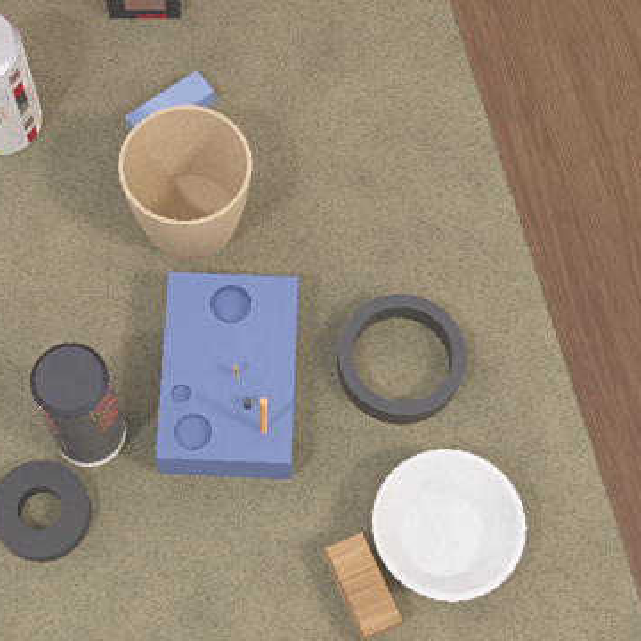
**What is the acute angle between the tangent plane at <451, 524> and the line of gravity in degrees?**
90

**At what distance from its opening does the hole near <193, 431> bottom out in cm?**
0.9

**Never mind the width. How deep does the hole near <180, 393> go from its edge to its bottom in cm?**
0.6

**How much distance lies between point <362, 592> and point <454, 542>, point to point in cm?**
8.5

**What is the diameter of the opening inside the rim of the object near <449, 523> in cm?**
9.9

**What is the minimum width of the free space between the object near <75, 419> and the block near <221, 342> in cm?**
2.7

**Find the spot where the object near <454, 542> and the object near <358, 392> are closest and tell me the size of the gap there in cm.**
3.8

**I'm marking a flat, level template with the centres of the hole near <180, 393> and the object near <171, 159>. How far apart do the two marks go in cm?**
16.2

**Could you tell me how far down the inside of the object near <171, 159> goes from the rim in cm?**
8.8

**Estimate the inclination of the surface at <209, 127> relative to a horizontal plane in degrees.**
85

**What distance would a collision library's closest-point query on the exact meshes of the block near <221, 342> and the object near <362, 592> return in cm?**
6.2

